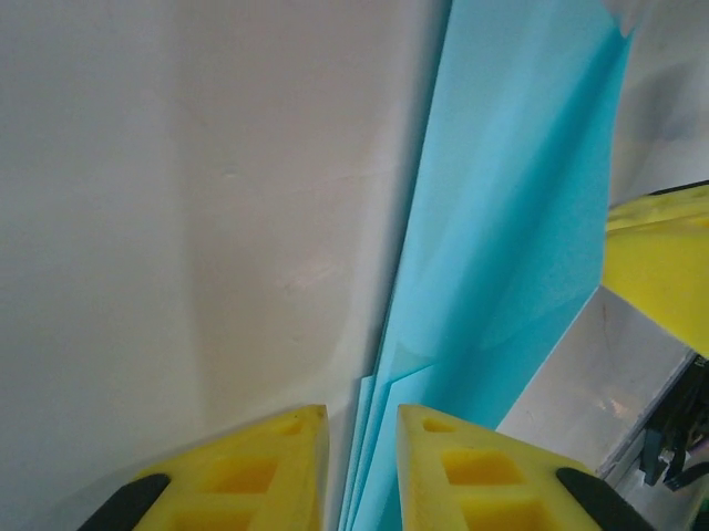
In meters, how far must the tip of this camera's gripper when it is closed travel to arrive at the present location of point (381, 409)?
0.019

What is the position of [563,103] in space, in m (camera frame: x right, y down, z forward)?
(0.061, -0.047, 0.126)

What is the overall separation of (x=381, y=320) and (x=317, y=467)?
0.037 m

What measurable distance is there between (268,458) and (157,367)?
0.024 meters

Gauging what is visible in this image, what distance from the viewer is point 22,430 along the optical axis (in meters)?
0.062

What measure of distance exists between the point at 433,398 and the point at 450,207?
0.056 meters

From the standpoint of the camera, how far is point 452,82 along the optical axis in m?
0.096

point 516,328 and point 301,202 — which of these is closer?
point 301,202

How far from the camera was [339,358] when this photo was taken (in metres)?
0.098

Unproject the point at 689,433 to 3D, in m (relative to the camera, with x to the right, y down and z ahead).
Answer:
(0.260, 0.131, 0.335)

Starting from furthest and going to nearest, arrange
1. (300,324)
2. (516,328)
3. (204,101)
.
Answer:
(516,328)
(300,324)
(204,101)

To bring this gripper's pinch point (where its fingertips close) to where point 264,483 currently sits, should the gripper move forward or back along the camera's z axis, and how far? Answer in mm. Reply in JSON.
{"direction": "back", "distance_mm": 21}

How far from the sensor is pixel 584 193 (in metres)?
0.136

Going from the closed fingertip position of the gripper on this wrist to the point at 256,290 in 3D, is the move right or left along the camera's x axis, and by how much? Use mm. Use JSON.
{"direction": "left", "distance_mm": 20}

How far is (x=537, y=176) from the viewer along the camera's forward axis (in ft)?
0.420

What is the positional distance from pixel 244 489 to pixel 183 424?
0.017 meters

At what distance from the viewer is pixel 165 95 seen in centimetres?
6.2

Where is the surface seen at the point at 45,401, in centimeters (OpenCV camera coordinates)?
(-4.5, 2.0, 6.3)

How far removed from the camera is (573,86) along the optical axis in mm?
127

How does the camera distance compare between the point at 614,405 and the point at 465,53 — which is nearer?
the point at 465,53

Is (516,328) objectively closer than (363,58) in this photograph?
No

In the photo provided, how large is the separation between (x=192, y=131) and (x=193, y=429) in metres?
0.053

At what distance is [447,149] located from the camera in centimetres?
10.0

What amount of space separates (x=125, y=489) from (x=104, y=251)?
1.33 inches

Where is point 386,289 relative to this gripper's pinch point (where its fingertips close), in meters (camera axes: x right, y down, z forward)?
(0.006, -0.029, 0.008)

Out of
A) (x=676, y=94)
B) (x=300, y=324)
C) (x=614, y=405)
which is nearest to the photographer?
(x=300, y=324)

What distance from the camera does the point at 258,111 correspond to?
0.233 feet
